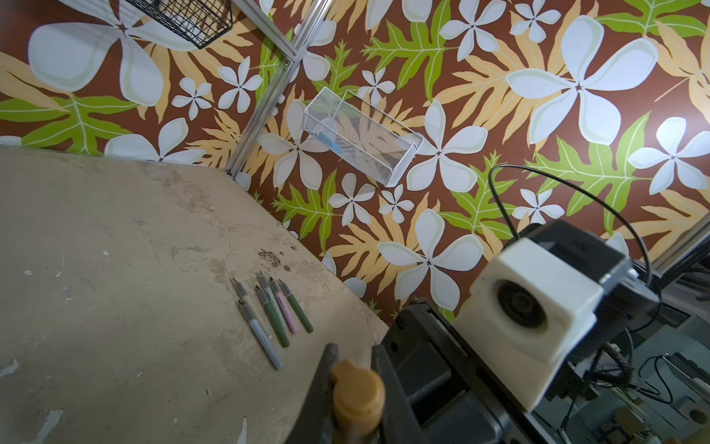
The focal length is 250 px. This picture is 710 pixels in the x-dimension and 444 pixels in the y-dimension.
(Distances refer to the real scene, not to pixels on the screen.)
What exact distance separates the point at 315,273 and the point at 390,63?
556mm

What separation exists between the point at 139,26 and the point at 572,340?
667 millimetres

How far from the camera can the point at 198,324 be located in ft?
1.126

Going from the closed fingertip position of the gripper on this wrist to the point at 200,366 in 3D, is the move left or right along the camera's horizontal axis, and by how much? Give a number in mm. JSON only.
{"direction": "left", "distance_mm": 186}

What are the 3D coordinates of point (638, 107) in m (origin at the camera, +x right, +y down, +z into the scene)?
(0.610, -0.224, 0.531)

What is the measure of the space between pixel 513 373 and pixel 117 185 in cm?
60.6

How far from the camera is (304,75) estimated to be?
74.8 centimetres

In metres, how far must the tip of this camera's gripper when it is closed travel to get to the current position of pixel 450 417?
0.060

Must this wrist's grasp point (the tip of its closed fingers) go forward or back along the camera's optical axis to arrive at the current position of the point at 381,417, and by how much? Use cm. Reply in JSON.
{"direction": "back", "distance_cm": 3.2}

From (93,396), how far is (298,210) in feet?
1.968

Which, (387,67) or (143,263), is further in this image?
(387,67)

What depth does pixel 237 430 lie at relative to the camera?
27.8cm

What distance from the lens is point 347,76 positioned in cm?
70.7

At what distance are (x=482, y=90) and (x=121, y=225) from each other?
775 millimetres

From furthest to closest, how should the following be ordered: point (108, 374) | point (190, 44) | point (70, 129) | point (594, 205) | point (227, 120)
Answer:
point (227, 120) → point (594, 205) → point (190, 44) → point (70, 129) → point (108, 374)

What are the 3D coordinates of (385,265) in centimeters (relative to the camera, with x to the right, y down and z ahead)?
(9.4, 12.6, 73.0)

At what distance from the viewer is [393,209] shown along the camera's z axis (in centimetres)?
70.5

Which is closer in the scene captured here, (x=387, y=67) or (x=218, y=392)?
(x=218, y=392)

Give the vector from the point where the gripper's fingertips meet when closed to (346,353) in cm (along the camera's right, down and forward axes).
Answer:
(-1.3, 19.6, 39.4)

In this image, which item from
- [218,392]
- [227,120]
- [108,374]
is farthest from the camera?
[227,120]

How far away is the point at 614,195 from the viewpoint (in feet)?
1.829

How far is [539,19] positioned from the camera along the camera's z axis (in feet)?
1.855

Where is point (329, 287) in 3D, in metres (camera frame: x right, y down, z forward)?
(-0.060, 0.161, 0.629)

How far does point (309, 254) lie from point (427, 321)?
570 mm

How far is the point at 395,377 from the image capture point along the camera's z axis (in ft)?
0.246

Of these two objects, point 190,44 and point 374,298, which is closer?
point 190,44

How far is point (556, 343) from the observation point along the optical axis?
9.0 cm
